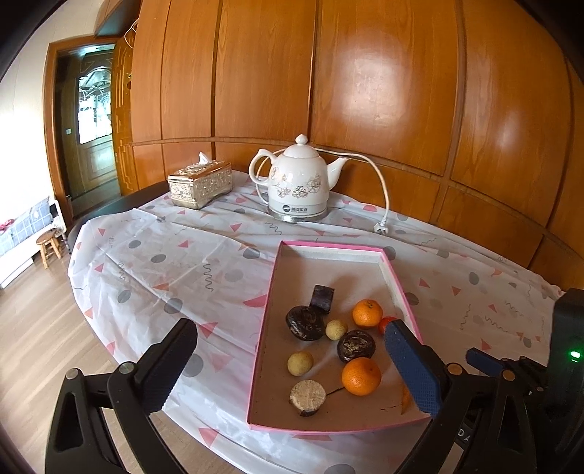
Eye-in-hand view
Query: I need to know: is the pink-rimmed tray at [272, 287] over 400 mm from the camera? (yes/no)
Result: No
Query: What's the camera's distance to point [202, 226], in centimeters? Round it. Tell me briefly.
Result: Seen from the camera, point [202, 226] lies at a depth of 48 cm.
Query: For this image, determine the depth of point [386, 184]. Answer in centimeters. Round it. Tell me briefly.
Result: Point [386, 184] is at a depth of 52 cm.
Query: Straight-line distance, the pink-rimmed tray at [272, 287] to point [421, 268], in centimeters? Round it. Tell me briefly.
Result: A string stretched from the pink-rimmed tray at [272, 287] to point [421, 268] would measure 30 cm.
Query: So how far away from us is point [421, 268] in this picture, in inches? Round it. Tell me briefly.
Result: From the lens, point [421, 268] is about 15 in away.
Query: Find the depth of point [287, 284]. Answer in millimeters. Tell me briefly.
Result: The distance from the camera to point [287, 284] is 329 mm.
